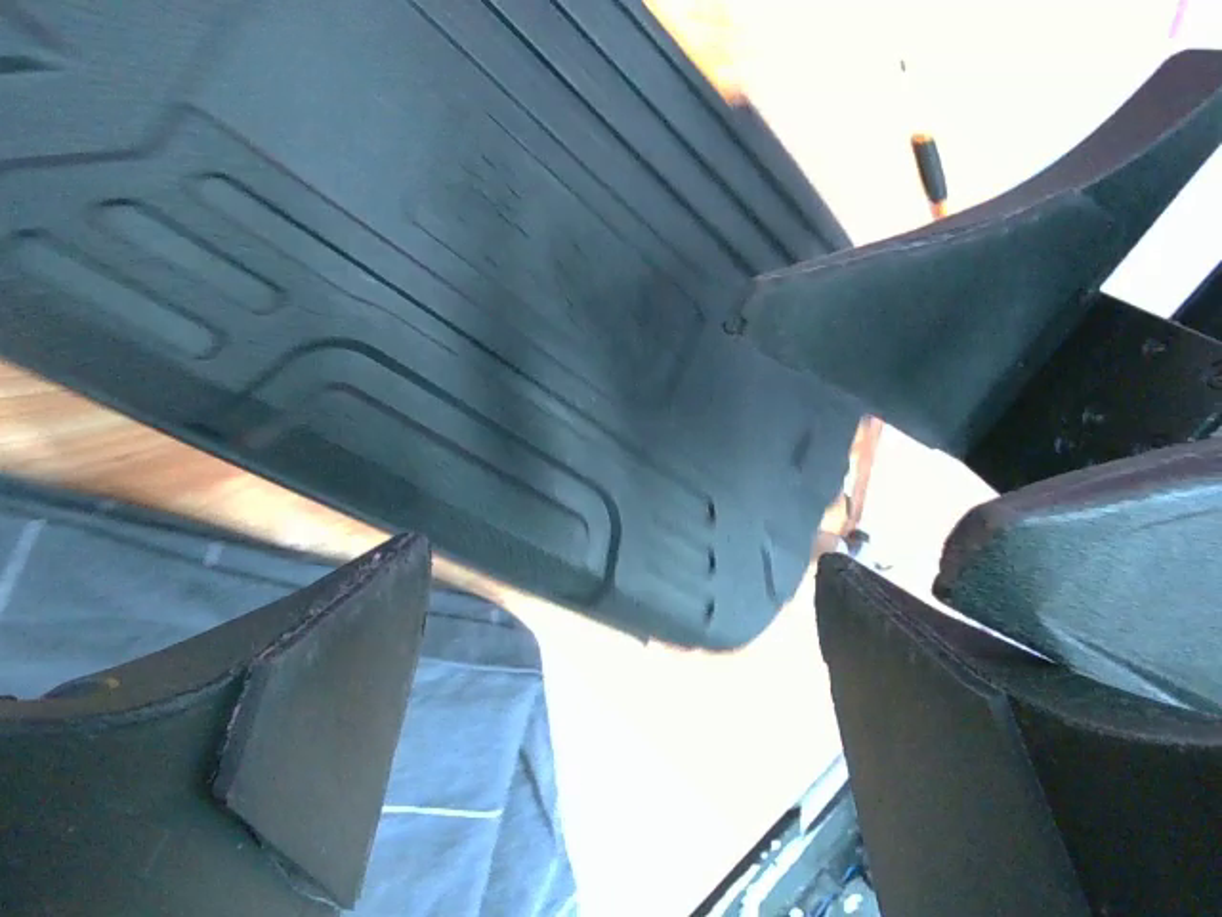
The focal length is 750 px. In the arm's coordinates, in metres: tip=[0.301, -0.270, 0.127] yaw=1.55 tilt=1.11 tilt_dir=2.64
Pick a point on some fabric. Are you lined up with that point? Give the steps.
Fabric: at (107, 583)
Going straight down, the gripper lands at: (618, 558)
Error right in the picture ≈ -0.071 m
Error up in the picture ≈ -0.011 m
Picture right, in the arm's axes = (cos(yaw), sin(yaw)) = (cos(1.55), sin(1.55)) = (0.021, 1.000)
Picture up, in the arm's axes = (-sin(yaw), cos(yaw)) = (-1.000, 0.021)
Move = error right · picture right + error up · picture up = -0.071 · (0.021, 1.000) + (-0.011) · (-1.000, 0.021) = (0.010, -0.071) m
Goal = tip + move = (0.301, -0.270) + (0.010, -0.071) = (0.311, -0.341) m
Distance to move = √(0.010² + (-0.071)²) = 0.072 m
Lined up (within 0.02 m)? 0.072 ≥ 0.02, so no
